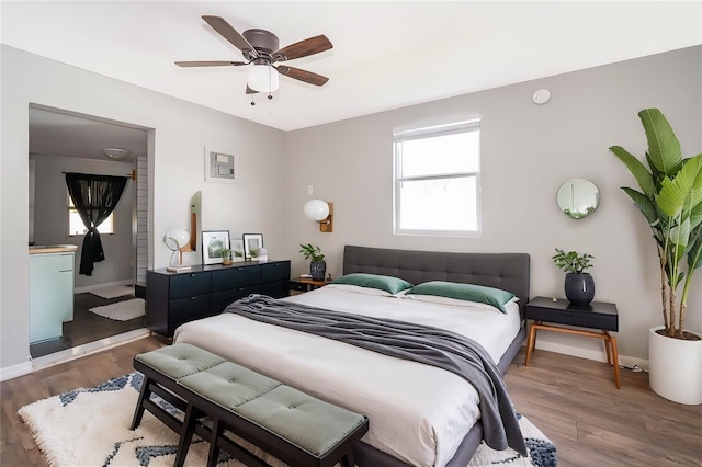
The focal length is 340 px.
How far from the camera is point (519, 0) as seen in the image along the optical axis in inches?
83.4

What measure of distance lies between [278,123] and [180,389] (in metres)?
3.95

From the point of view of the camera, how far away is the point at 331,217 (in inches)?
187

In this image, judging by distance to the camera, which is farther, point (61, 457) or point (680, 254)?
point (680, 254)

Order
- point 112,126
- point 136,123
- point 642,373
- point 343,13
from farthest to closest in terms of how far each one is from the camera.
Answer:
point 112,126
point 136,123
point 642,373
point 343,13

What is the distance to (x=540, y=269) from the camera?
3312 mm

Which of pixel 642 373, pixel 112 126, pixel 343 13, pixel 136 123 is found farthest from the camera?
pixel 112 126

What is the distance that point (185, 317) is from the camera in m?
3.53

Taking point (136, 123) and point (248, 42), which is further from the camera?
point (136, 123)

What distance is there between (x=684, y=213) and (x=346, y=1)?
2.74 m

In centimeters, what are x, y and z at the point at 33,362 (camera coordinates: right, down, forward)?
(-275, 112, 291)

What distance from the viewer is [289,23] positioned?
235 cm

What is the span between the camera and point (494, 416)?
1.66 meters

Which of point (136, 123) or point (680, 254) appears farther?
point (136, 123)

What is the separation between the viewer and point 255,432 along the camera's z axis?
1370 millimetres

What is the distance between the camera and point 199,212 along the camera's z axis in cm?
398

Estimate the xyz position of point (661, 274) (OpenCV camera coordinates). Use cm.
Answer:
(241, 32, 260)

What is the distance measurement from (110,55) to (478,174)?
3.64m

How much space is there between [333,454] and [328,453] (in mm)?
32

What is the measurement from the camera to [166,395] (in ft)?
6.34

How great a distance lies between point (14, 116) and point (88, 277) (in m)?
4.24

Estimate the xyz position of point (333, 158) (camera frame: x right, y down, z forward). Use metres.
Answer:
(-0.24, -1.06, 4.72)

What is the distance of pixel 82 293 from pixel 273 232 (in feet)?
12.3
